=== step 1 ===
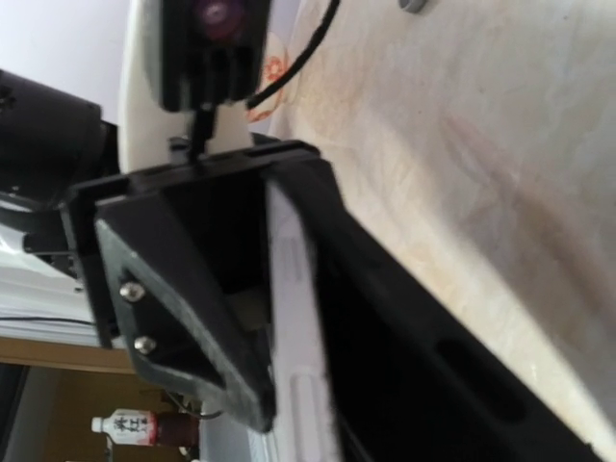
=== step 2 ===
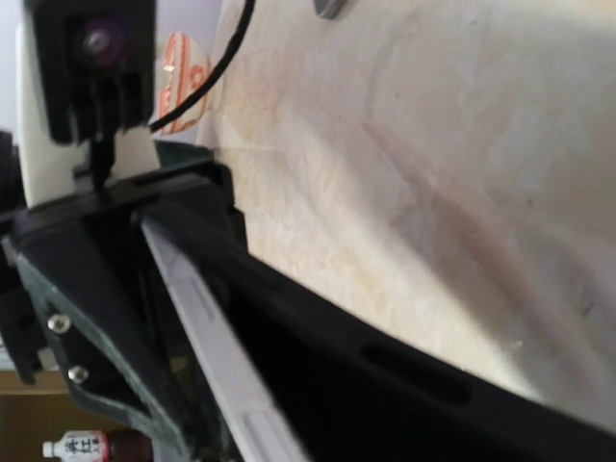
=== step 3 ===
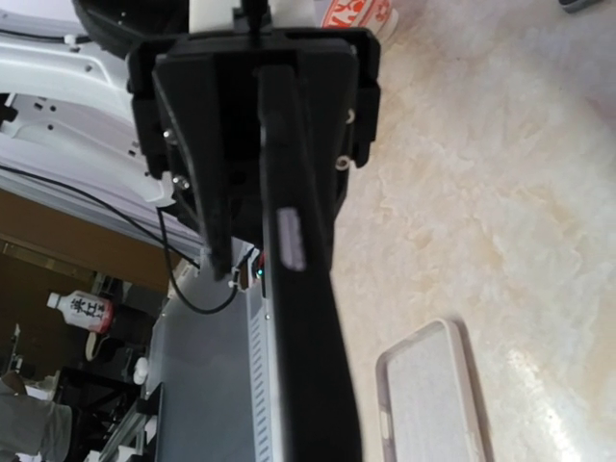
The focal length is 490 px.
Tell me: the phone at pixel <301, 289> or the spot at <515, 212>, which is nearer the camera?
phone at pixel <301, 289>
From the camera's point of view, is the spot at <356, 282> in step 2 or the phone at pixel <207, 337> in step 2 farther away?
spot at <356, 282> in step 2
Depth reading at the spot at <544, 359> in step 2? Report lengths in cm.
13.1
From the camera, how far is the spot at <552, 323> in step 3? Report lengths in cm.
24.9
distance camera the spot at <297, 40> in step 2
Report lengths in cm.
32.0
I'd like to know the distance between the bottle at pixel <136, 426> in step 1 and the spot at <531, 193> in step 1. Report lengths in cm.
99.1
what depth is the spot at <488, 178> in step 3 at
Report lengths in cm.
33.2
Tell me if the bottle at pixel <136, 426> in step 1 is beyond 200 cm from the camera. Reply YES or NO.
NO
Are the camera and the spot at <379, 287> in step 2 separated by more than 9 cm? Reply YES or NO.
YES
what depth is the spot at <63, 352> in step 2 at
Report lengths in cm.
14.6
